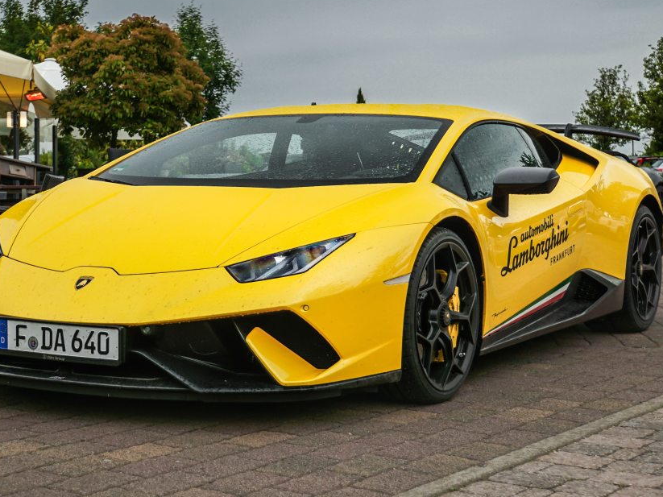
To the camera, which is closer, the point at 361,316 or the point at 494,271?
the point at 361,316

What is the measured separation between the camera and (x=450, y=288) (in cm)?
473

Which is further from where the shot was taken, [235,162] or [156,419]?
[235,162]

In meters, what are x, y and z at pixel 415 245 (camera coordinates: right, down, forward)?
(0.33, -0.01, 4.44)

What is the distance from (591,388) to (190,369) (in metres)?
2.01

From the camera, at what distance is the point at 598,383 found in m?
5.23

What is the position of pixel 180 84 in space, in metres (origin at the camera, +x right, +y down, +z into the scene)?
(-3.91, -4.27, 28.66)

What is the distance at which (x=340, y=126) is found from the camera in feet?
17.9

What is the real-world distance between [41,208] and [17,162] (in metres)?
9.57

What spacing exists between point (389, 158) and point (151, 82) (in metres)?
24.4

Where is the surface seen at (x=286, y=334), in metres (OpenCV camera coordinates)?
(-0.17, 0.31, 4.07)

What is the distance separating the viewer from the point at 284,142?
534 centimetres

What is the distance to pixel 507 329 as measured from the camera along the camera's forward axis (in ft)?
17.5

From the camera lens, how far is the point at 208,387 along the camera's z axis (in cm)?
401

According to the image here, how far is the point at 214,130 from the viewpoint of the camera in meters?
5.68

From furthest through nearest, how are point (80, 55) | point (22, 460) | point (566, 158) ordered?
1. point (80, 55)
2. point (566, 158)
3. point (22, 460)

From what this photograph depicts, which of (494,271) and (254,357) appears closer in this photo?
(254,357)

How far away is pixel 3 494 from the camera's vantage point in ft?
10.8

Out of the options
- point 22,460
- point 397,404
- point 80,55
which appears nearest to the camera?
point 22,460

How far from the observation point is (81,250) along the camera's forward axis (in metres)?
4.36

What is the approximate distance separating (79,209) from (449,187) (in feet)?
5.37

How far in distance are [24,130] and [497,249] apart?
76.7ft

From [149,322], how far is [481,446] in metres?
1.26
